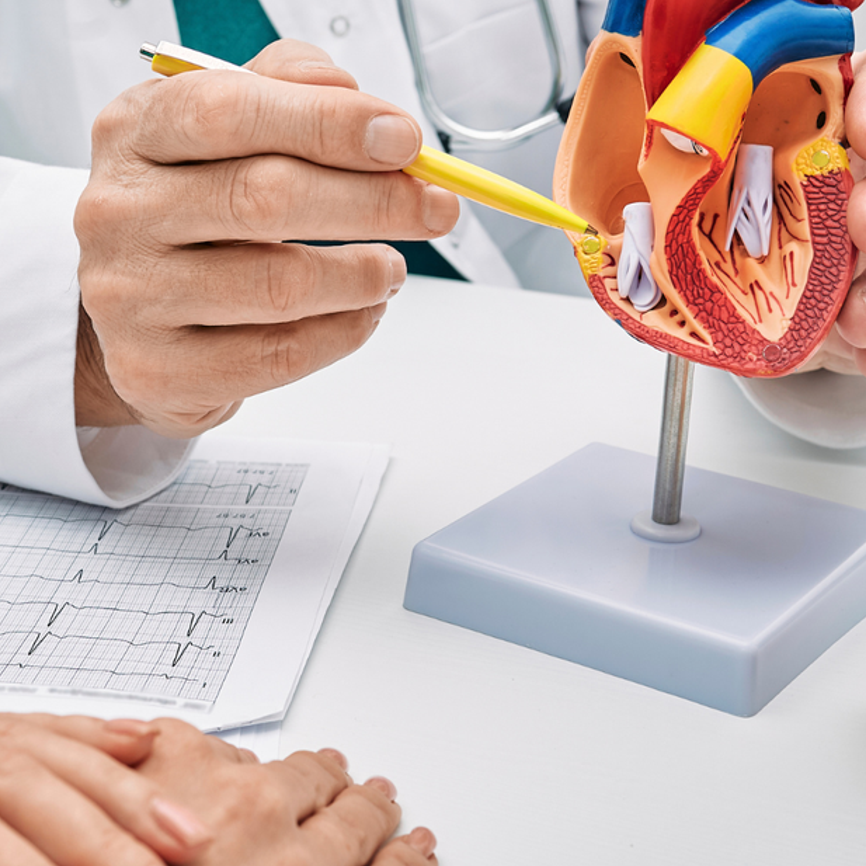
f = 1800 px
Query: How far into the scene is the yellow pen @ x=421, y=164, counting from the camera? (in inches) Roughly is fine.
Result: 17 in, roughly.
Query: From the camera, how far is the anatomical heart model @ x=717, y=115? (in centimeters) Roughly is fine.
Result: Close to 41 cm.
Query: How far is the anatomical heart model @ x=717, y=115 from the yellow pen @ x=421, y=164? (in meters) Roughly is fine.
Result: About 0.07 m apart.
